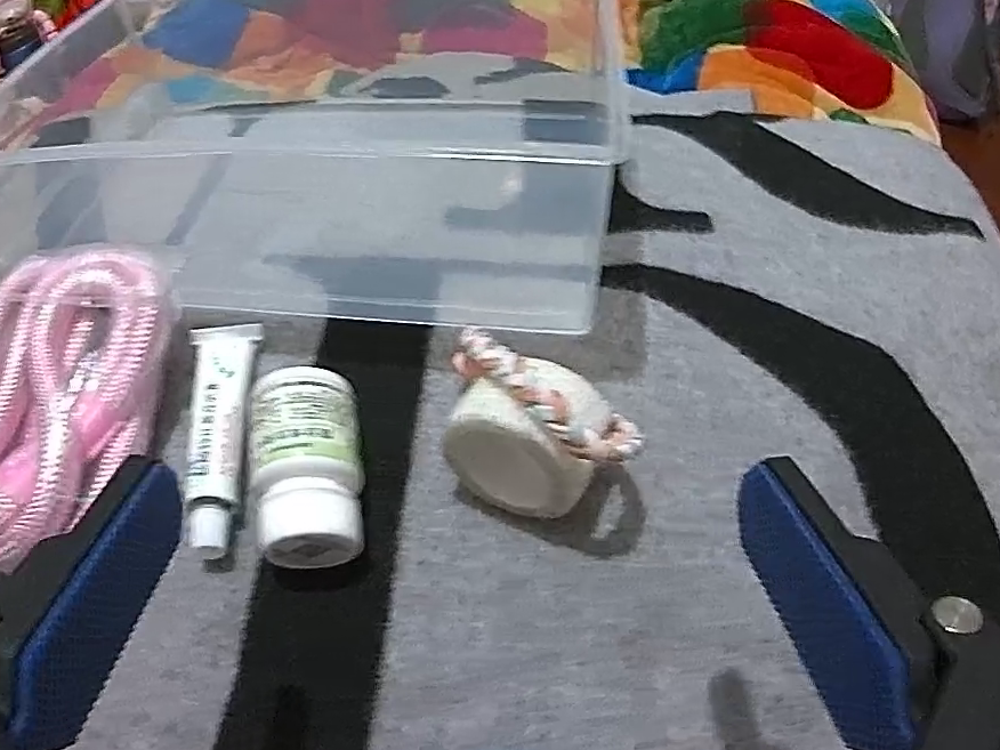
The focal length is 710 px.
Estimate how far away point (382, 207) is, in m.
0.200
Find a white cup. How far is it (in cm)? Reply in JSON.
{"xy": [523, 448], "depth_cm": 16.0}
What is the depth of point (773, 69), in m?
0.573
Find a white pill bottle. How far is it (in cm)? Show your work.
Pixel: (301, 466)
Edges: (249, 469), (362, 466)
Size in the image = √((362 − 249)² + (469 − 466)²) = 113 px
True size ≈ 2.9 cm
Depth = focal length × true size / size in the image = 710 × 2.9 / 113 = 18.2 cm
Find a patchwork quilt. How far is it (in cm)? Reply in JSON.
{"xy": [752, 6], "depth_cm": 64.6}
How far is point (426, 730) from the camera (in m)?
0.137
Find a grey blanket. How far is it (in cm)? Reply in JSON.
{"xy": [581, 637], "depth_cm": 15.2}
